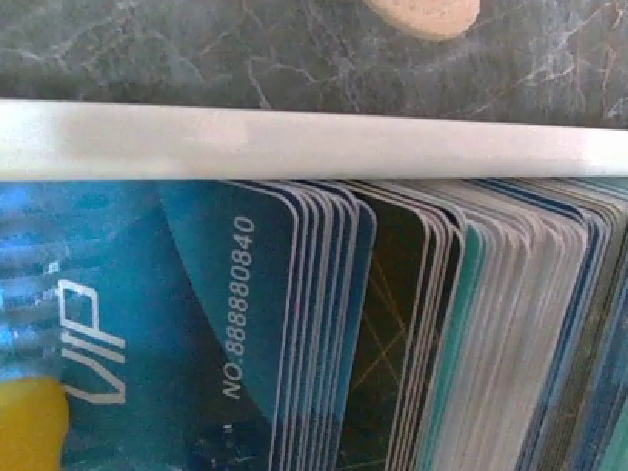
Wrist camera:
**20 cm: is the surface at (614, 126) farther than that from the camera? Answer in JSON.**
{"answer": false}

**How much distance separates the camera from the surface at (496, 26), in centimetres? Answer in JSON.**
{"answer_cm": 12.2}

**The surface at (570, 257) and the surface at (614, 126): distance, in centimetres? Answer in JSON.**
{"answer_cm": 8.9}

